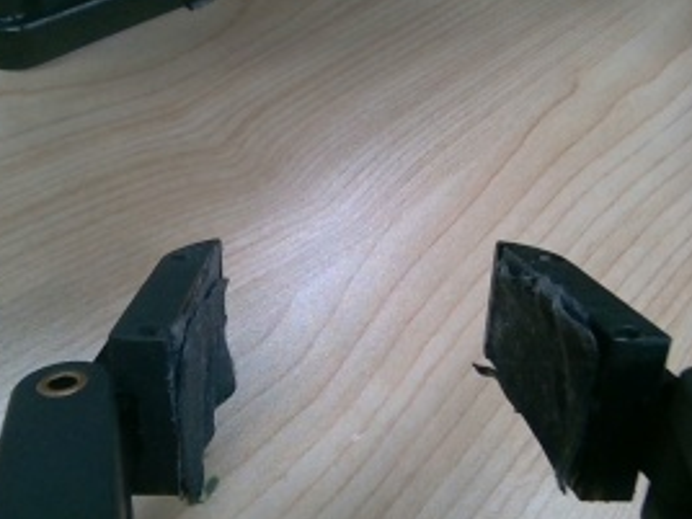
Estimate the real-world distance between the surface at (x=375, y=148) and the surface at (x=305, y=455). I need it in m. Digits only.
0.096
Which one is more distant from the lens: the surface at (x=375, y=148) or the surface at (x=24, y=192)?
surface at (x=375, y=148)
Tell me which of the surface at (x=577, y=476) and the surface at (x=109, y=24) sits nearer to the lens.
surface at (x=577, y=476)
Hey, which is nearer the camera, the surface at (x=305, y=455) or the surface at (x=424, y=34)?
surface at (x=305, y=455)
